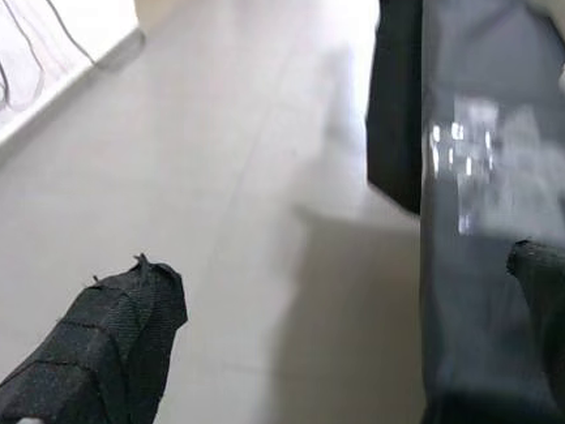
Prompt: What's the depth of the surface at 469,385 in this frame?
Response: 20 cm, roughly.

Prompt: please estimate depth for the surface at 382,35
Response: About 89 cm.

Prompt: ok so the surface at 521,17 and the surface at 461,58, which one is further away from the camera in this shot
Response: the surface at 521,17

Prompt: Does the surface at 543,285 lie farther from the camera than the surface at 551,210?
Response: No.

